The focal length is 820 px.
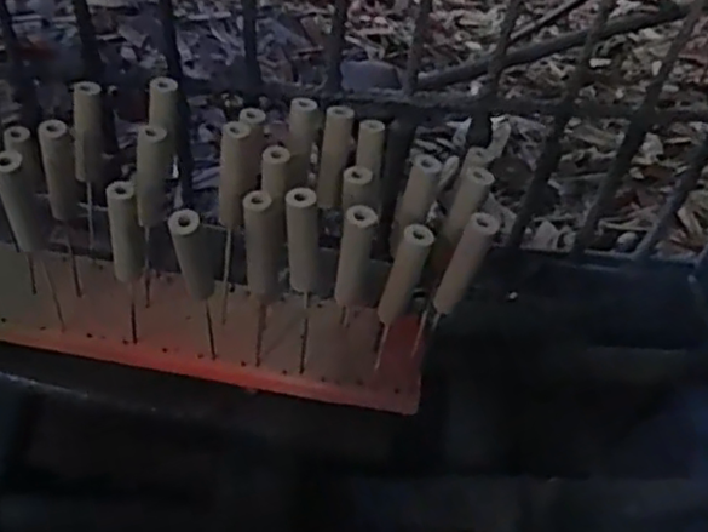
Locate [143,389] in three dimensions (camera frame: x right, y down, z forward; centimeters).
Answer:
(-17.0, 9.9, 65.0)

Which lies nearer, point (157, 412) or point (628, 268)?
point (157, 412)

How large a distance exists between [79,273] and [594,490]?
1.609 feet

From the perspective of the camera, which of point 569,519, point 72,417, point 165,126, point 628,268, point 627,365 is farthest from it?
point 628,268

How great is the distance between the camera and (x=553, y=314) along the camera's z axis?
857mm

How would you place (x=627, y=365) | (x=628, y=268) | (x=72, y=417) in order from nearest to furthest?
(x=72, y=417) → (x=627, y=365) → (x=628, y=268)

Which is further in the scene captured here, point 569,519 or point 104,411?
point 569,519

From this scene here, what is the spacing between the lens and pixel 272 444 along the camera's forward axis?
2.127 feet

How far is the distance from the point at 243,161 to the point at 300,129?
0.06 m

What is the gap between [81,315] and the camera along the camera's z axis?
0.68 metres

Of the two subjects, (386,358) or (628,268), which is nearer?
(386,358)

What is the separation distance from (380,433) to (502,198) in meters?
2.10

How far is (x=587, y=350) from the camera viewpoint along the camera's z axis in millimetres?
874

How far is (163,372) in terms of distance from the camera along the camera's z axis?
25.83 inches

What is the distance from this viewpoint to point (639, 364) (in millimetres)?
880

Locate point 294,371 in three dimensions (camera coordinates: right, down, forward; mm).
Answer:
(-49, 85, 661)

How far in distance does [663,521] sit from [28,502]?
528mm

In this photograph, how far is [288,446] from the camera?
0.65 metres

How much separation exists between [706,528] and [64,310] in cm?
97.0

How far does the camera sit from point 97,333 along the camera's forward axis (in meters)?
0.66

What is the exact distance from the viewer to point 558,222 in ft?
9.28

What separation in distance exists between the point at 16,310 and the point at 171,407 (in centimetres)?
15.6

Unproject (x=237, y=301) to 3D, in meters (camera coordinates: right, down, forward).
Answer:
(-0.101, 0.030, 0.702)
